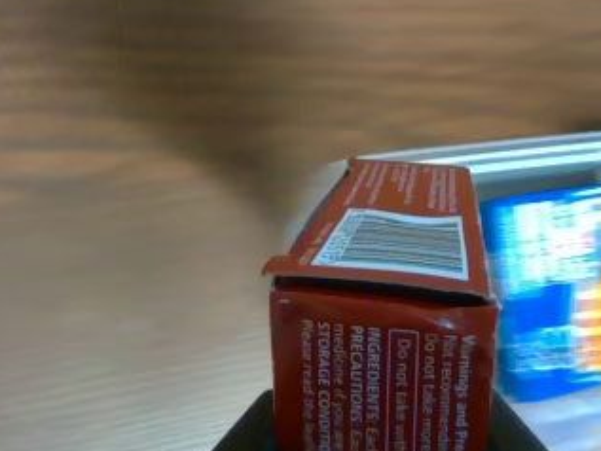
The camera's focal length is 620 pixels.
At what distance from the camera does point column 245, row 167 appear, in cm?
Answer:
Roughly 29.8 centimeters.
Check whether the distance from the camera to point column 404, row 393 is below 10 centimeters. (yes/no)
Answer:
yes
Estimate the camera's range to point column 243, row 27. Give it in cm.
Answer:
30.2 centimeters or so.
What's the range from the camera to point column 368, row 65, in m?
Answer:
Point column 368, row 65 sits about 0.315 meters away.
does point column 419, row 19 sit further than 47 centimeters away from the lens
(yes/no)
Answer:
no
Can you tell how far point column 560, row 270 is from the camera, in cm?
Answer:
Somewhere near 29.4 centimeters.
